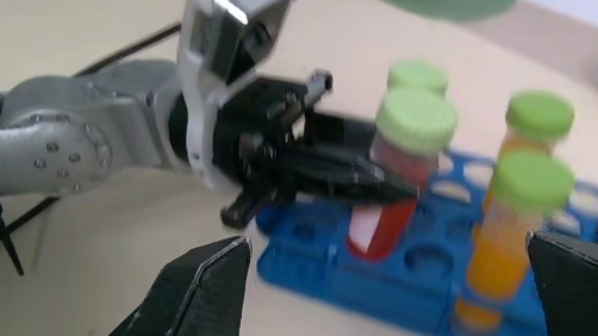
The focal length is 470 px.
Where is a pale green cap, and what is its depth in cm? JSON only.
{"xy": [416, 120], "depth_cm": 20.8}
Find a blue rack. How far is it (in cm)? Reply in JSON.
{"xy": [411, 288], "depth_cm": 24.7}
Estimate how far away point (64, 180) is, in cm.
24.4
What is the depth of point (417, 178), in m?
0.226
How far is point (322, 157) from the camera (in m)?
0.227
